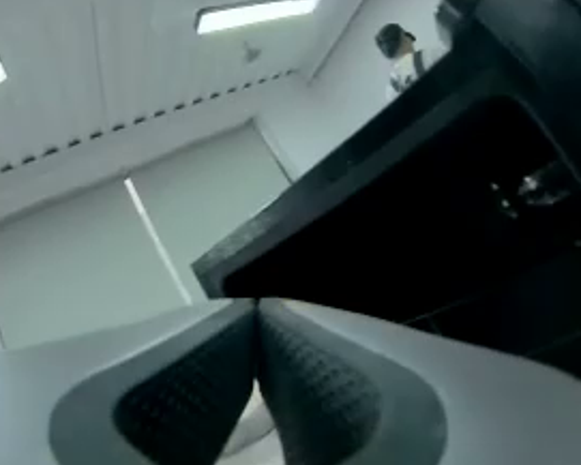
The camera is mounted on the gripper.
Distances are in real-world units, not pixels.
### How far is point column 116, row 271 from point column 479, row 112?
3.28 meters

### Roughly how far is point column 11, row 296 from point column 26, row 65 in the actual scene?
2.08 meters

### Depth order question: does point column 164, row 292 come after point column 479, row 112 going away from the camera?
yes

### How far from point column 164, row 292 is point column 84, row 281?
0.76 meters

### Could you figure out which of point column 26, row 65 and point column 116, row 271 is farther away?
point column 116, row 271

